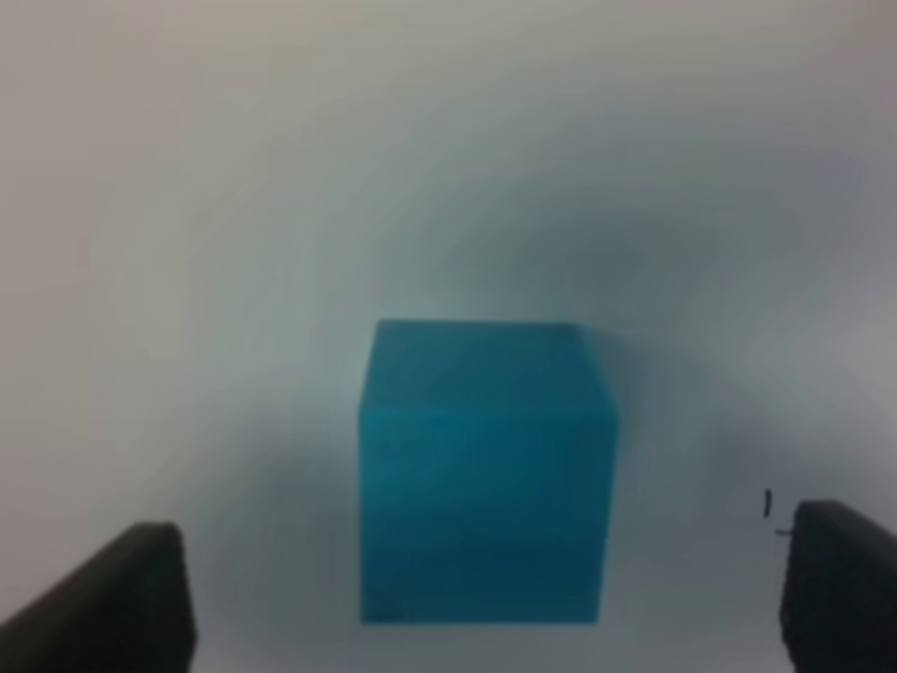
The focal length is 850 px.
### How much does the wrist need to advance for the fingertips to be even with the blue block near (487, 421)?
1.4 centimeters

